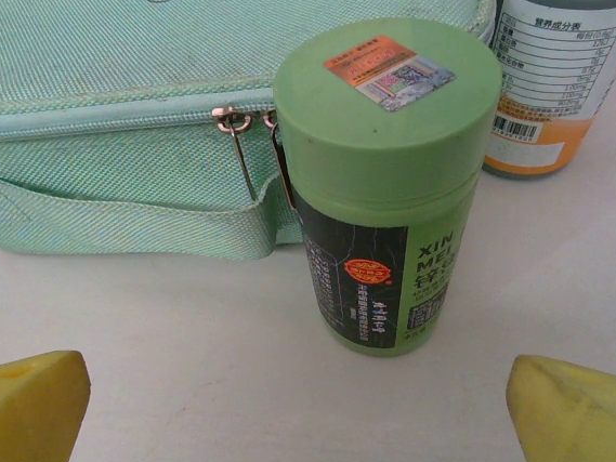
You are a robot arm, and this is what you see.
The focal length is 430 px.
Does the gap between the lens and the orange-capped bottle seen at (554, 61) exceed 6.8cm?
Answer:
yes
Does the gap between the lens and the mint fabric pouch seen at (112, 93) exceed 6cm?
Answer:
yes
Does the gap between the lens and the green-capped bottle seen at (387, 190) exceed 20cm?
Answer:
no
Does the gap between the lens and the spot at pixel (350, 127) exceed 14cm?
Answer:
no
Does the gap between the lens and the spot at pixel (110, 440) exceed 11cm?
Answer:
yes
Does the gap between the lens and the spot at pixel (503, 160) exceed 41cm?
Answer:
no
